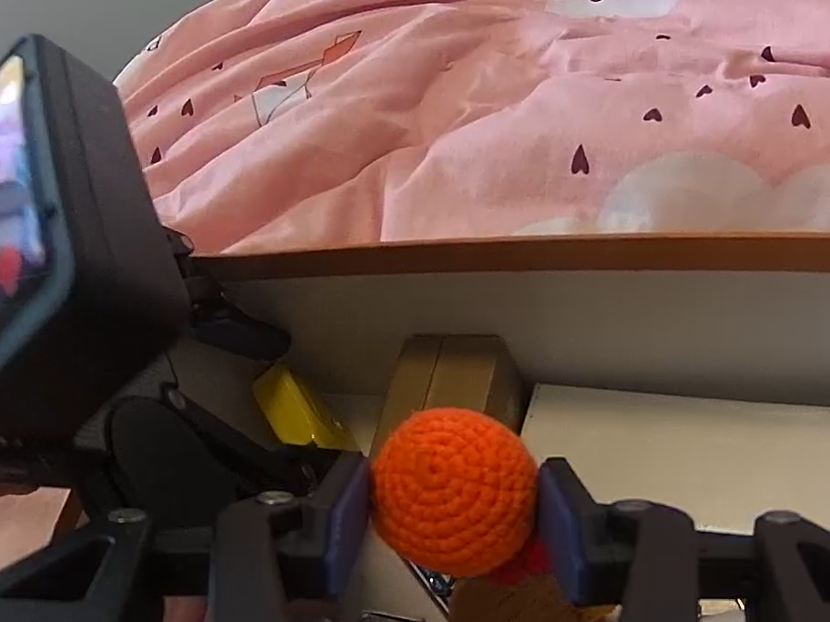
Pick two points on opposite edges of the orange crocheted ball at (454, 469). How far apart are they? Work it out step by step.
True size ≈ 3.4 cm
Opposite edges: (454, 408), (454, 575)
Apparent size = 575 - 408 = 167 px
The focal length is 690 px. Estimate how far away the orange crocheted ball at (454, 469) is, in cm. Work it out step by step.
Depth = focal length * true size / apparent size = 690 * 3.4 / 167 = 14.0 cm
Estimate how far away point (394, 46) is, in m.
0.462
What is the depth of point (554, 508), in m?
0.114
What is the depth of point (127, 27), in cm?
144.9
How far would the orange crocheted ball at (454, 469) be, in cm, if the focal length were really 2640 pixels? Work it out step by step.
Depth = focal length * true size / apparent size = 2640 * 3.4 / 167 = 53.7 cm
